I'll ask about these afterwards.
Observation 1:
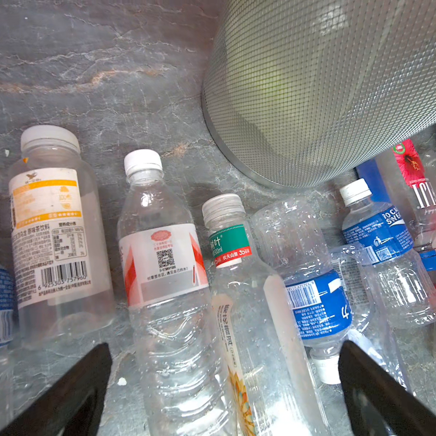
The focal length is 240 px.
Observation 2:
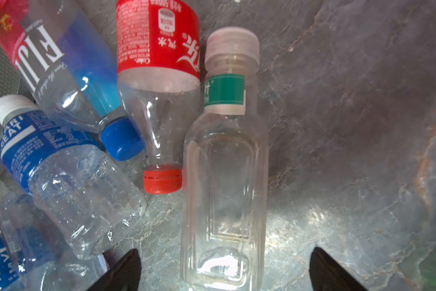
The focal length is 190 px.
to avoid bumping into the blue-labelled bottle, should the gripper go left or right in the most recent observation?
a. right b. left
a
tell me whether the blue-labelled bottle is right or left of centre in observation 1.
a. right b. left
a
